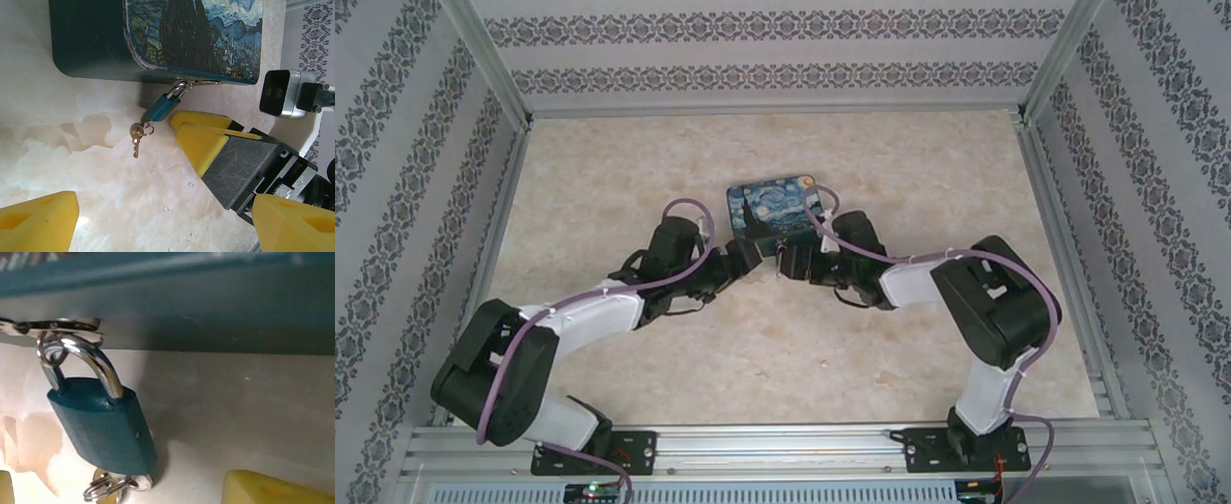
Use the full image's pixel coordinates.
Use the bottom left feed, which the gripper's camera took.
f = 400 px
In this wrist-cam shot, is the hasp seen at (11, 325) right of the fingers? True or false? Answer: false
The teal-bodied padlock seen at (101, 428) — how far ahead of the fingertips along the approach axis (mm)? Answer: Ignoring sideways offset, the teal-bodied padlock seen at (101, 428) is ahead of the fingertips along the gripper's pointing direction by 9 millimetres.
